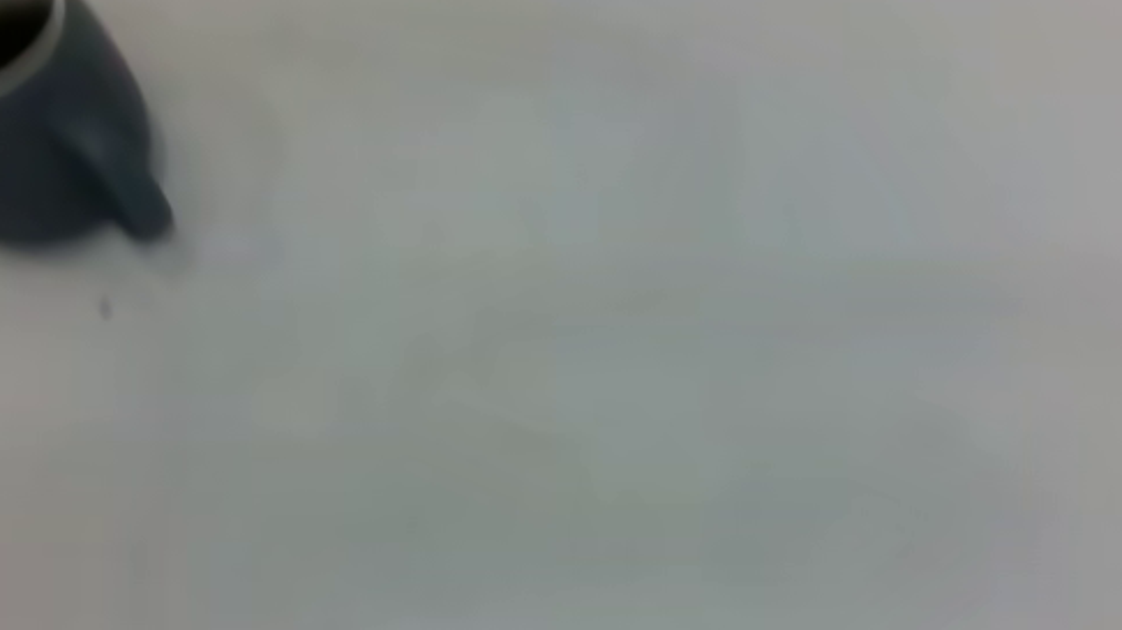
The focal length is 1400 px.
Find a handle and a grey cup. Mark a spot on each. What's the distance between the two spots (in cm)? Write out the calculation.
Handle: at (139, 206), depth ~ 55.9 cm
Grey cup: at (26, 141), depth ~ 53.1 cm
Offset across the image ~ 3.9 cm
Depth offset = 55.9 - 53.1 = 2.8 cm
Straight-line distance = sqrt(offset across the image**2 + depth offset**2) = sqrt(3.9**2 + 2.8**2) = 4.8 cm
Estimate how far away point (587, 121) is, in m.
0.593
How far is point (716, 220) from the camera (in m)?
0.569
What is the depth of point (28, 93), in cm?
51.6
